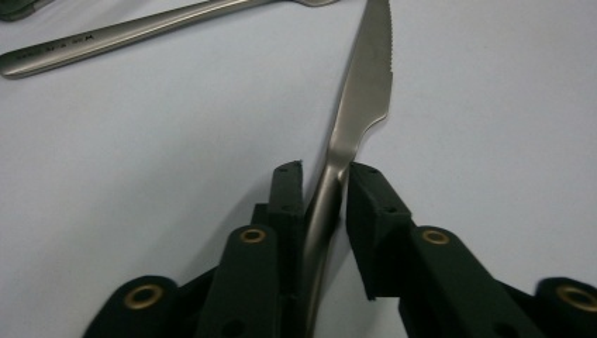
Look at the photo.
[INFO] deeper of the spot at column 211, row 247 and the spot at column 404, row 304: the spot at column 211, row 247
[INFO] camera distance difference the spot at column 587, row 106 vs the spot at column 34, row 123: 24 mm
[INFO] direct distance the serrated knife blade at column 366, row 85–the spot at column 68, row 54: 126 mm
[INFO] the serrated knife blade at column 366, row 85 camera depth: 124 mm
[INFO] depth to the spot at column 472, row 116: 133 mm
[INFO] distance camera to the spot at column 68, row 54: 128 mm
[INFO] Euclidean the spot at column 404, row 304–the spot at column 34, row 123: 143 mm
[INFO] the spot at column 483, row 252 depth value: 109 mm
